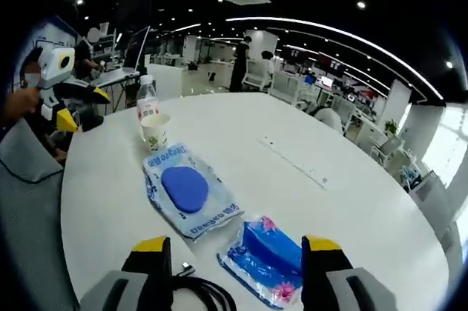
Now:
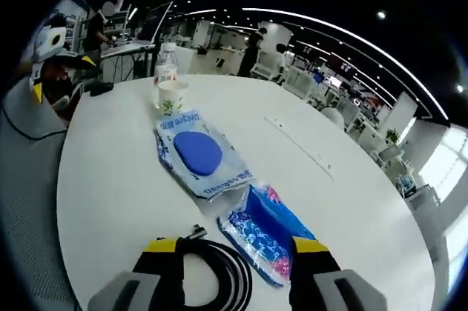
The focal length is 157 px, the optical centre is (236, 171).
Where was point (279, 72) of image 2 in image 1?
[269, 80]
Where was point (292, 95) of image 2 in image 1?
[280, 102]
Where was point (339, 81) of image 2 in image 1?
[330, 80]
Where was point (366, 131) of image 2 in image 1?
[364, 126]
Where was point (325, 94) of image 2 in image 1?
[318, 95]
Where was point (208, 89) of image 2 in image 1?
[195, 113]
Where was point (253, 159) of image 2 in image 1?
[241, 188]
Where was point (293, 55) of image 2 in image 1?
[282, 59]
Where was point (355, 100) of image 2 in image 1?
[349, 96]
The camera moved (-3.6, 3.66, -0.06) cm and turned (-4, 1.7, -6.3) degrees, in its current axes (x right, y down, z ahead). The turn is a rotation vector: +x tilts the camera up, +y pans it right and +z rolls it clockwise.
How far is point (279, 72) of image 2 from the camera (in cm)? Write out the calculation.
In image 1: (269, 80)
Lens distortion: too large to triangulate
Depth by eye ≈ 232.8 cm
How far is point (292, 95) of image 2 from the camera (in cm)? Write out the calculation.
In image 1: (280, 102)
Lens distortion: too large to triangulate
Depth by eye ≈ 91.4 cm
